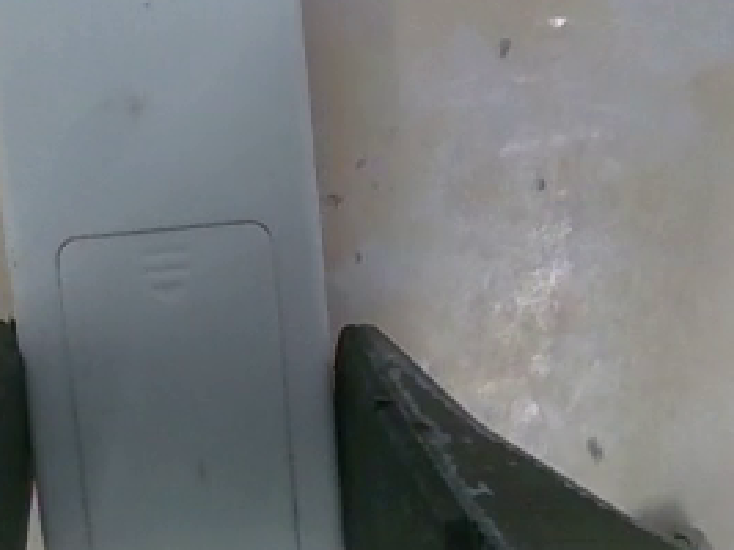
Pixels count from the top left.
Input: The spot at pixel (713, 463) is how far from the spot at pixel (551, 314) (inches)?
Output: That's roughly 1.2 inches.
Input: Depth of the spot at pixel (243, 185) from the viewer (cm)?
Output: 13.0 centimeters, roughly.
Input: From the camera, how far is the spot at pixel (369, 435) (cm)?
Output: About 12.1 centimeters from the camera.
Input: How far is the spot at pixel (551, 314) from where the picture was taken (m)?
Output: The camera is 0.160 meters from the spot at pixel (551, 314).
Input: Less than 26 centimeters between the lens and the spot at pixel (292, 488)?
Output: Yes.
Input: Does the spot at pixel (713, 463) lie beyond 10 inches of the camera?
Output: No.
